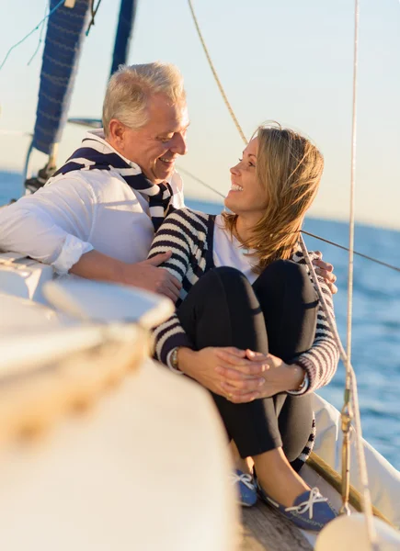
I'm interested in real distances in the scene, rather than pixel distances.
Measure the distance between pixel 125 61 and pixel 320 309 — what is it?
92.2 inches

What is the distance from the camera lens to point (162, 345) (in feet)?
5.24

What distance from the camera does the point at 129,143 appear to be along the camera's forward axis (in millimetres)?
2113

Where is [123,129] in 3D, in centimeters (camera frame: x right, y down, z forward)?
(-20, -38, 212)

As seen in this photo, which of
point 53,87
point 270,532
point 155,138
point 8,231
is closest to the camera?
point 270,532

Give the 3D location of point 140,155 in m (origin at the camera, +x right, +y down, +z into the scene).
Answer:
(-0.15, -0.31, 2.12)

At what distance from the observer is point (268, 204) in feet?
6.02

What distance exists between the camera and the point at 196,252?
1.85m

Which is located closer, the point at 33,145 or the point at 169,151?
the point at 169,151

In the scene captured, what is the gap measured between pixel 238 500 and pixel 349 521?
0.35 metres

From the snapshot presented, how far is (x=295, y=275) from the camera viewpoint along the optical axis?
5.27 ft

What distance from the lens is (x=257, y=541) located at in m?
1.29

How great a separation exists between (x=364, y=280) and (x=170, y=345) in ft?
50.5

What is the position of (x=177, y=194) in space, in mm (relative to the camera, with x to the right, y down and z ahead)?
(-64, -228, 2299)

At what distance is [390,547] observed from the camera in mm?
1017

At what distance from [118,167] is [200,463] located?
1.60 metres

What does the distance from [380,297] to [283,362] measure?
13.3 meters

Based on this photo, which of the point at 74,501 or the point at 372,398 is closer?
the point at 74,501

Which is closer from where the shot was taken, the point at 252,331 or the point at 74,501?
the point at 74,501

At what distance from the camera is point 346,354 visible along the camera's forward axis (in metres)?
1.43

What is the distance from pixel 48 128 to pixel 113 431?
327 centimetres

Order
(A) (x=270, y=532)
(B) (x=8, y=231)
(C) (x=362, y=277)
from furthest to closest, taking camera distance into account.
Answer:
(C) (x=362, y=277) > (B) (x=8, y=231) > (A) (x=270, y=532)

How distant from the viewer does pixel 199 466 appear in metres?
0.51
